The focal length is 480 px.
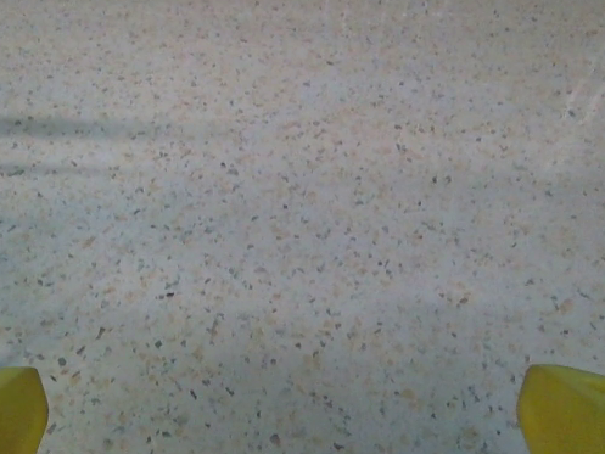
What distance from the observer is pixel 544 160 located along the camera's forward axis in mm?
241

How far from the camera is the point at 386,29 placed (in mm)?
314

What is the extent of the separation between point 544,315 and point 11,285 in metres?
0.204

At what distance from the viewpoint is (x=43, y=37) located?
0.287 meters

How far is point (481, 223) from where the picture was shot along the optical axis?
212 mm

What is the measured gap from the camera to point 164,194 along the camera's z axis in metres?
0.211

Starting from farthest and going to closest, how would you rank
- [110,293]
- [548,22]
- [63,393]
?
1. [548,22]
2. [110,293]
3. [63,393]

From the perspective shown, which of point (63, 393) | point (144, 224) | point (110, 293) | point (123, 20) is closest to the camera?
point (63, 393)

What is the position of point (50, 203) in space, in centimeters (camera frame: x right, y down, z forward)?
(-11.1, -1.0, 20.3)

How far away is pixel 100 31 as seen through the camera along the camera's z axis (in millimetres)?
295

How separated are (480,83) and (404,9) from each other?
0.093 m

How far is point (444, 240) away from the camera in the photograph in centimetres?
20.5

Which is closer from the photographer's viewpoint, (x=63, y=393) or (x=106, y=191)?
(x=63, y=393)

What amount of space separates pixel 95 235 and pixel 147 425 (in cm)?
8.3

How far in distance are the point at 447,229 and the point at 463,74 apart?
12.3cm

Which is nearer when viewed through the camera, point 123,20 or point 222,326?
point 222,326

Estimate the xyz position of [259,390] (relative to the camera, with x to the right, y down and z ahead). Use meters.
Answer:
(-0.014, 0.054, 0.160)

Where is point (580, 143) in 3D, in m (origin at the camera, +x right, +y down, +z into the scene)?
(0.142, -0.043, 0.251)

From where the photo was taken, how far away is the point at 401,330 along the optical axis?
177 mm

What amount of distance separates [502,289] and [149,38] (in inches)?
9.77

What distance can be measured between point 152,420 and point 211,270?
0.059 metres

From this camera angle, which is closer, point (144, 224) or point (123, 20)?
point (144, 224)

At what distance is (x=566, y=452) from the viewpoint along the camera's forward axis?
8.3cm
